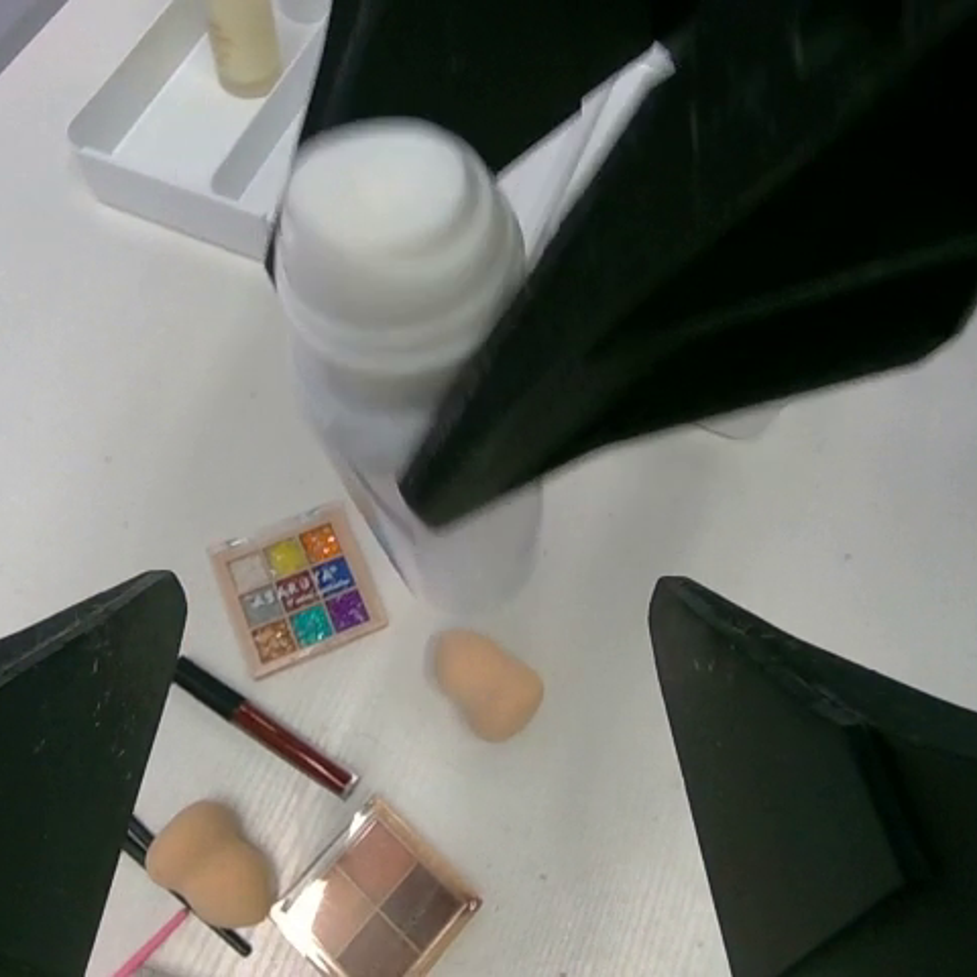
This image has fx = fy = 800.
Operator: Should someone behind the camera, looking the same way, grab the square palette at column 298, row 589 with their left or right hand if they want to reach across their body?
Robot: Right
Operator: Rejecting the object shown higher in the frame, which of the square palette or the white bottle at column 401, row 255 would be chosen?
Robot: The square palette
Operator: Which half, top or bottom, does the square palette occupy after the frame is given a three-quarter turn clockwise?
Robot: Bottom
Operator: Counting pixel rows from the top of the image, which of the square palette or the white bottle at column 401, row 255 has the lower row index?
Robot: The white bottle
